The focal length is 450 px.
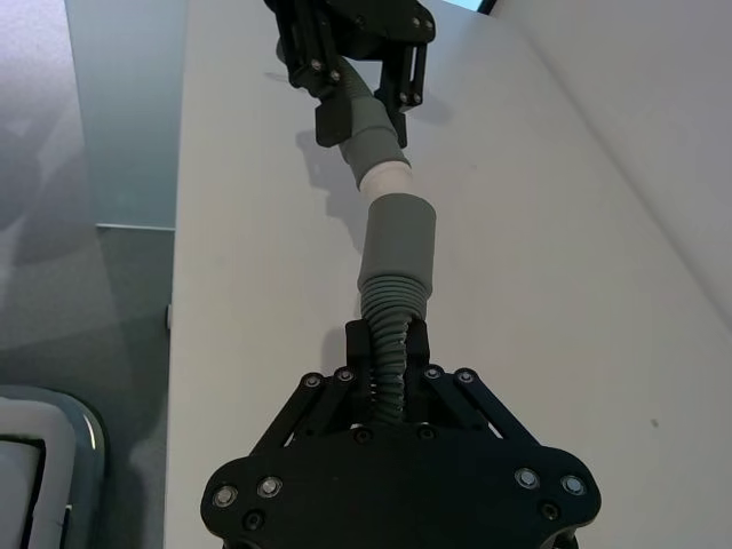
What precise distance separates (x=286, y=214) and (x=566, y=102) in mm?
412

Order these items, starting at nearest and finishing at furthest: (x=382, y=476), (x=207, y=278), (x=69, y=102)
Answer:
(x=382, y=476) → (x=207, y=278) → (x=69, y=102)

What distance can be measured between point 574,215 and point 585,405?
7.40 inches

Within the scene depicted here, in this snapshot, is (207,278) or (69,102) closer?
(207,278)

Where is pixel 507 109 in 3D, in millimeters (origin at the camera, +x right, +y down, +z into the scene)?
(157, -186, 503)

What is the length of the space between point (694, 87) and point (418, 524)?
23.05 inches

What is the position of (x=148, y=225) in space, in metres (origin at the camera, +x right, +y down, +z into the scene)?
(-0.671, -0.148, 1.365)

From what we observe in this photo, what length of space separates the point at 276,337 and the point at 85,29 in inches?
36.20

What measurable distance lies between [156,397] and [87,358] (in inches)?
8.01

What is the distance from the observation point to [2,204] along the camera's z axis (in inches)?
51.39

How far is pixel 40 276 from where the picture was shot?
3.980 feet

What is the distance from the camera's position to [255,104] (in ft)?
1.296

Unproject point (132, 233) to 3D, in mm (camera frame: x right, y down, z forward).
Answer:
(-713, -122, 1350)

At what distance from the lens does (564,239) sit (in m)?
0.391

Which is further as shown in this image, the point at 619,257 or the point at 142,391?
the point at 142,391

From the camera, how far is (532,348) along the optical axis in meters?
0.318

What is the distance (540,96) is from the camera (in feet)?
1.774

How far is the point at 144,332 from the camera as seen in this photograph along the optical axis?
1.188 meters

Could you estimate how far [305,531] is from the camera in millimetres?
101

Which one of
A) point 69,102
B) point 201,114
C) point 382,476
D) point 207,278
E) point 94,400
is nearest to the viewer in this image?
point 382,476

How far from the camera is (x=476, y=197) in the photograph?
0.400 metres

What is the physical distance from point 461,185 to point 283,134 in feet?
0.534
